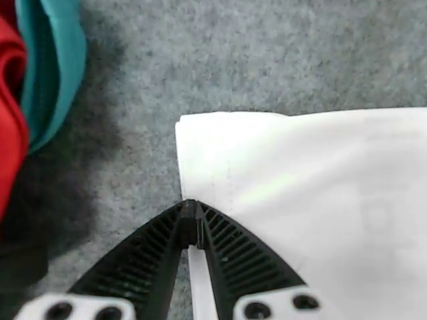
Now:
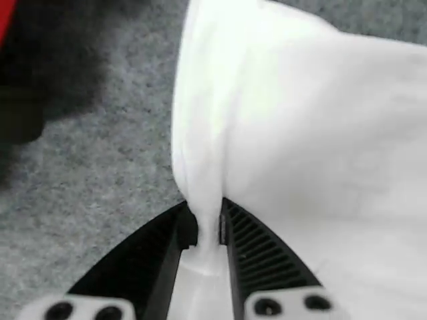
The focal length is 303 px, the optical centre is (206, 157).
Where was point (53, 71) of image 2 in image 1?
[54, 215]
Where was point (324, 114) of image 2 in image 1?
[286, 196]
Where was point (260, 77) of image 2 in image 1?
[223, 179]
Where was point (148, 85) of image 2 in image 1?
[132, 207]
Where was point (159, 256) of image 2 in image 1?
on the gripper
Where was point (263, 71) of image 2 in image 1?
[224, 173]
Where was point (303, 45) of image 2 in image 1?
[249, 147]
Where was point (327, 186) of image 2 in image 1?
[314, 259]
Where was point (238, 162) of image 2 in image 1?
hidden
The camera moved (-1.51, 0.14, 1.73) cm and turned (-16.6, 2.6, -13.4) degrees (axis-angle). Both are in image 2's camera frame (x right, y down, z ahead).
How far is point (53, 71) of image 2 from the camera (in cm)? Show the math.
In image 1: (54, 215)
Lens distortion: small
Without the rotation = (54, 215) rotated by (16.6, -2.6, 13.4) degrees = (37, 88)
Shift in y = 88 − 71 = 17 px
Pixels from centre = 88 − 157 = -69 px
Depth = (focal length × move down − pixels from centre × move ahead) / shift = (303 × 0.14 − (-69) × 1.73) / 17 = (42.42 − (-119.37)) / 17 = 161.79 / 17 = 9.5 cm
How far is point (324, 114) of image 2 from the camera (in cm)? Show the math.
In image 1: (286, 196)
Lens distortion: small
Without the rotation = (286, 196) rotated by (16.6, -2.6, 13.4) degrees = (270, 124)
Shift in x = 270 − 324 = -54 px
Pixels from centre = 270 − 206 = 64 px
Depth = (focal length × move right − pixels from centre × move ahead) / shift = (303 × (-1.51) − 64 × 1.73) / (-54) = (-457.53 − 110.72) / (-54) = -568.25 / (-54) = 10.5 cm
